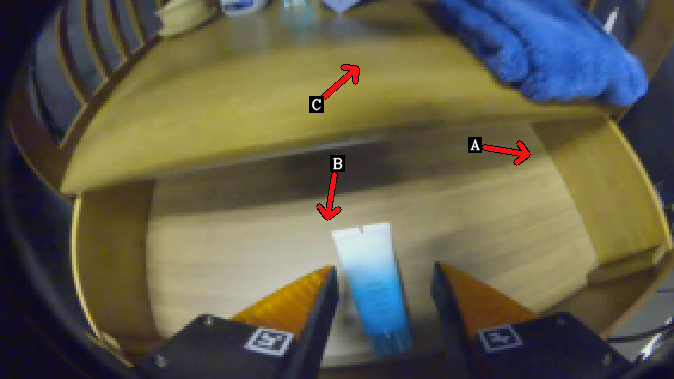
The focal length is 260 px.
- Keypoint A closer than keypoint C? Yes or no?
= no
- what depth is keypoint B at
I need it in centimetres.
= 22.7
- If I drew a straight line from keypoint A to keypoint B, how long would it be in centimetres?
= 22.8
